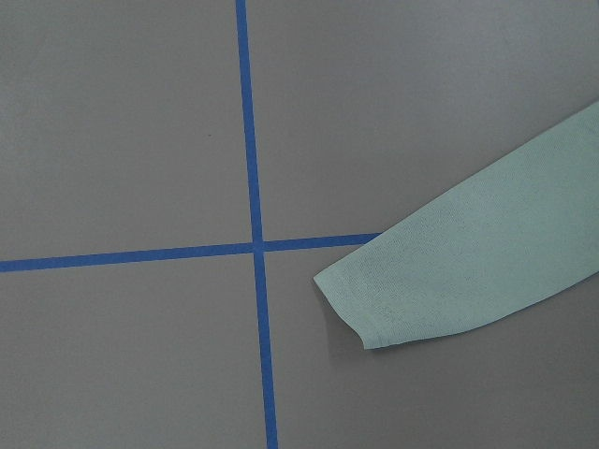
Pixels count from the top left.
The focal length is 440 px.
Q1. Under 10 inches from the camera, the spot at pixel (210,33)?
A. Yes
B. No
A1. B

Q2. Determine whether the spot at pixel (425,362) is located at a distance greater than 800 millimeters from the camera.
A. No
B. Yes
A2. A

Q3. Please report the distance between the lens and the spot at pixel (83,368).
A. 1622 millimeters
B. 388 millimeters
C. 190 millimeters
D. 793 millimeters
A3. B

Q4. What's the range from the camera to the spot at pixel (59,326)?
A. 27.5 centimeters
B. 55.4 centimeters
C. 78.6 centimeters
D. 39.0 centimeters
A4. D

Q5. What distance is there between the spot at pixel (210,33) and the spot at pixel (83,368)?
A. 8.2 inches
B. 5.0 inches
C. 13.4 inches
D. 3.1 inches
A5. C

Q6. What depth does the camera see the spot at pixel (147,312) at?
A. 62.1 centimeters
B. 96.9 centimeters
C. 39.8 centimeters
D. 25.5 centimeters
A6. C

